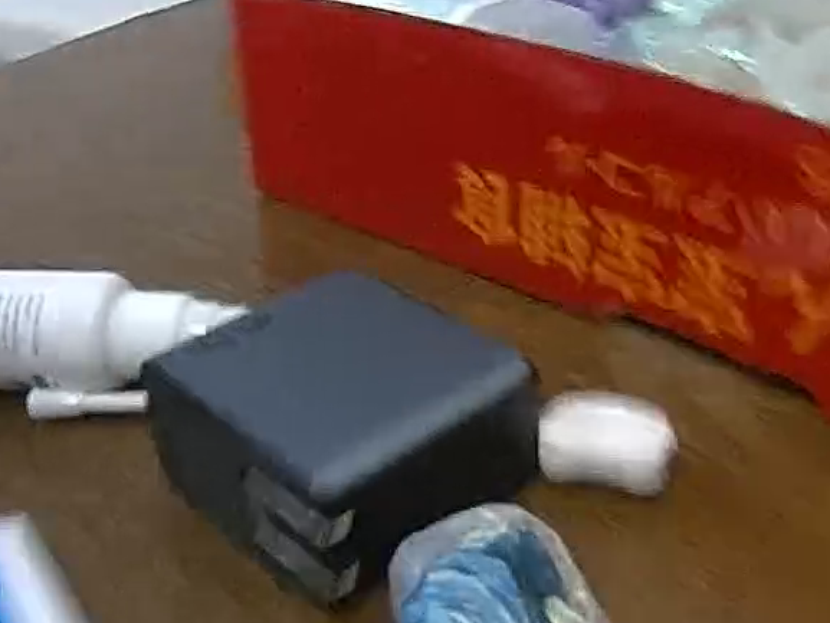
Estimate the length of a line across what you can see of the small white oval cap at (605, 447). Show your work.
Real span: about 2.0 cm
Edges: (600, 486), (614, 392)
Span in the image = sqrt((614 - 600)^2 + (486 - 392)^2) = 95 px
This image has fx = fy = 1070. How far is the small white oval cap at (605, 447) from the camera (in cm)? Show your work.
Distance from the camera = focal length * real span / span in the image = 1070 * 2.0 / 95 = 22.5 cm
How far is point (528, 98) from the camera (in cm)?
26.3
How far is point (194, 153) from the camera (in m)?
0.35
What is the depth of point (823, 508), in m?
0.23
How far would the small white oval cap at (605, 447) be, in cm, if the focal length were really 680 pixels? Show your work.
Distance from the camera = focal length * real span / span in the image = 680 * 2.0 / 95 = 14.3 cm
